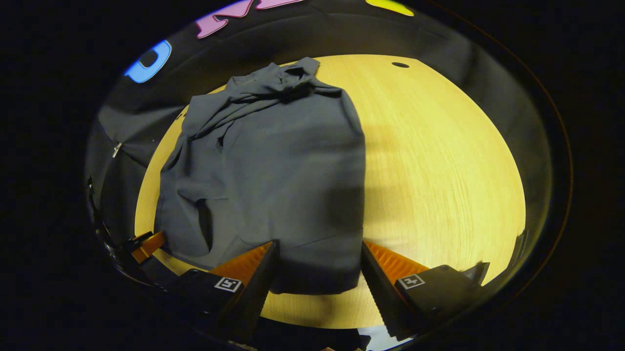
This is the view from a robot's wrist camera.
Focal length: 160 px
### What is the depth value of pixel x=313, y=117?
approx. 8.6 in

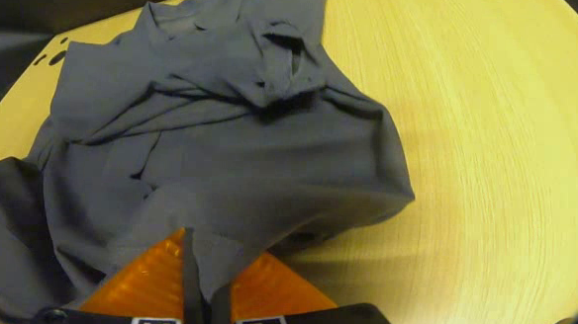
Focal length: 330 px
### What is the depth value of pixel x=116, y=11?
approx. 21.7 in

